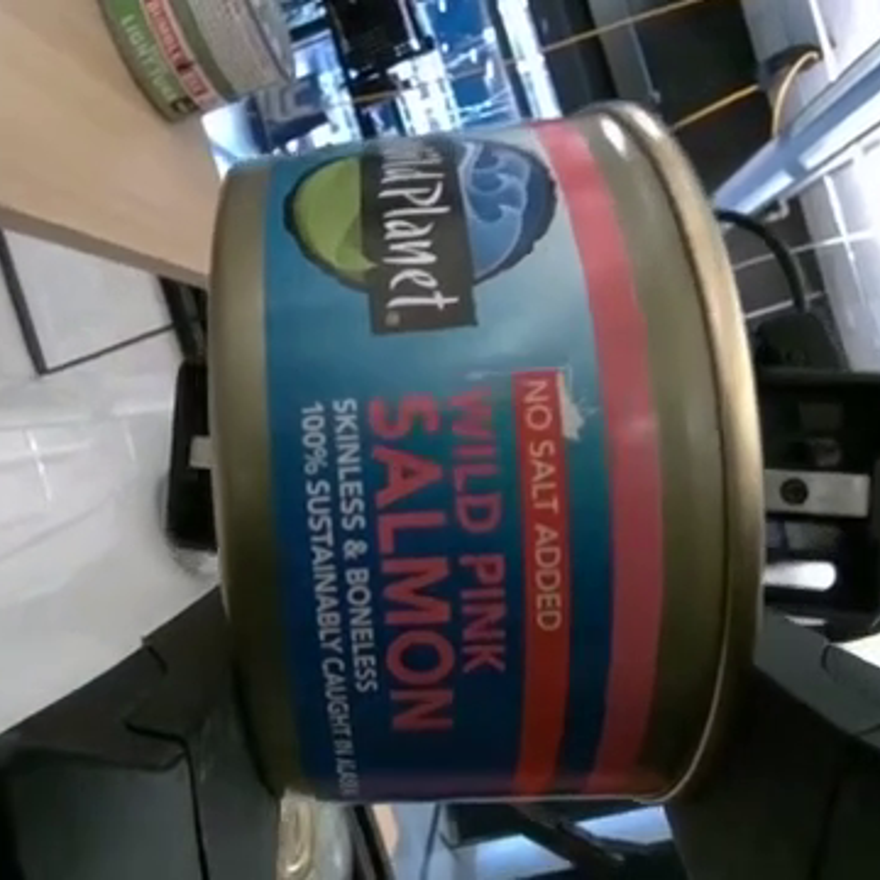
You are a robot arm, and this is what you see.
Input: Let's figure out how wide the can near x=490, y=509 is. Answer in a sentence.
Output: The can near x=490, y=509 measures 5 cm across.
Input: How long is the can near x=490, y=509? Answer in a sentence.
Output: The length of the can near x=490, y=509 is about 7 cm.
